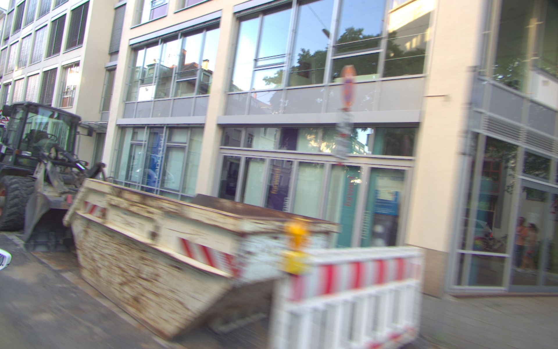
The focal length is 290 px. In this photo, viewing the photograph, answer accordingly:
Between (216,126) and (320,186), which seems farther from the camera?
(216,126)

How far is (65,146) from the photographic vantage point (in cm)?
770

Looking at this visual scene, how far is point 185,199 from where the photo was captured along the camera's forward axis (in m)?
9.91

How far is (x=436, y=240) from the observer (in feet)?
17.2

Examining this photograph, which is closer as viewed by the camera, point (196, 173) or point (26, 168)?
point (26, 168)

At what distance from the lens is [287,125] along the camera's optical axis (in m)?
7.30

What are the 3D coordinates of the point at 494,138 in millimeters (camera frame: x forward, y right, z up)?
(5661, 4225, 839)

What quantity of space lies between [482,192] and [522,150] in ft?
4.14

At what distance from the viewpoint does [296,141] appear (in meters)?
7.60

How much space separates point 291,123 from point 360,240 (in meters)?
3.17

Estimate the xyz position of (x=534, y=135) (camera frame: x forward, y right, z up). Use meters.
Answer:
(6.17, 5.46, 0.97)

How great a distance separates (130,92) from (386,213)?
11830 mm

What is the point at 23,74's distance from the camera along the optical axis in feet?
66.7

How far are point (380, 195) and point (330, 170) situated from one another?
1.26 metres

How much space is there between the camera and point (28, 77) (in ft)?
65.3

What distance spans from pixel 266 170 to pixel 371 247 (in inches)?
130

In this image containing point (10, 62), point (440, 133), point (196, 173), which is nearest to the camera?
point (440, 133)

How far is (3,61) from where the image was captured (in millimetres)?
24343

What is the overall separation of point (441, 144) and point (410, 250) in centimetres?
200

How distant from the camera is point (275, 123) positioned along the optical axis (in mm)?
7512

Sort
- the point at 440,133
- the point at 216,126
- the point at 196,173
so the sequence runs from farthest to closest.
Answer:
the point at 196,173, the point at 216,126, the point at 440,133

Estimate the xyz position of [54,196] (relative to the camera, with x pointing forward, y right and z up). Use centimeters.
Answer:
(613, -482, -29)

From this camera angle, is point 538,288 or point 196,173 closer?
point 538,288
